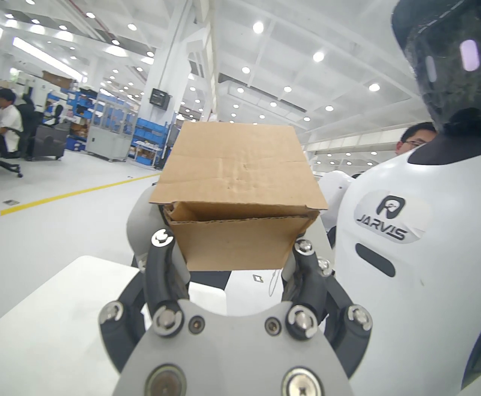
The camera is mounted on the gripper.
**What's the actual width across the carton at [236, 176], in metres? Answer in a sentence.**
The carton at [236, 176] measures 0.080 metres across.

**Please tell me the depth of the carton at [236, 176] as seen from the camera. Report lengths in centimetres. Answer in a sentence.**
From the lens, the carton at [236, 176] is about 9.2 centimetres away.

